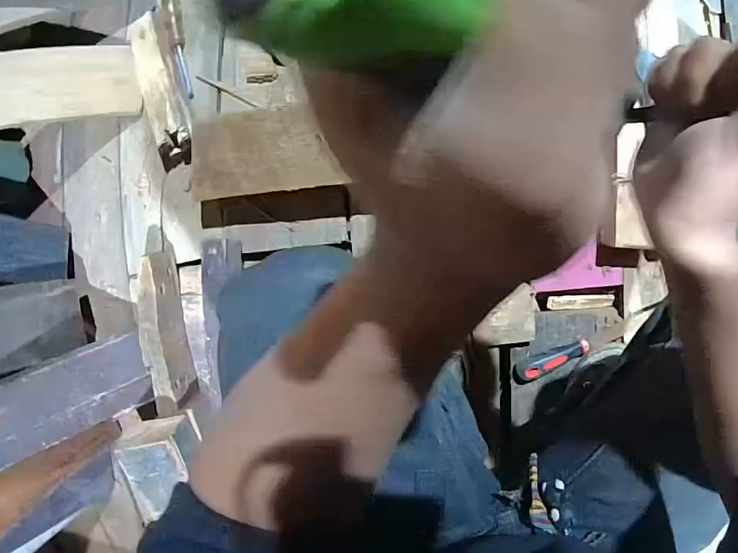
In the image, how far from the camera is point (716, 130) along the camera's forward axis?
0.14m

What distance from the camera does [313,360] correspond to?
158 millimetres

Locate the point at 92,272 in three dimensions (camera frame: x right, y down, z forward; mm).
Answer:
(-454, -12, 676)

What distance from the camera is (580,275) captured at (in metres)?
0.61

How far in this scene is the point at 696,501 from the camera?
0.934ft

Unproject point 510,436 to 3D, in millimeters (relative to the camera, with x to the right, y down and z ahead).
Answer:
(204, 239, 656)

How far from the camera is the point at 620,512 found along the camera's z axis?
32.7 centimetres

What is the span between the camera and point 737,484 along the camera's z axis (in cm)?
21.3

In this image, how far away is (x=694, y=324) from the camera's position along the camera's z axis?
20.5 centimetres

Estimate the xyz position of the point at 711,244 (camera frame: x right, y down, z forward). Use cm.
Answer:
(15.3, -1.7, 17.5)

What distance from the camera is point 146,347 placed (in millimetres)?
620

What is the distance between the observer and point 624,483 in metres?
0.33
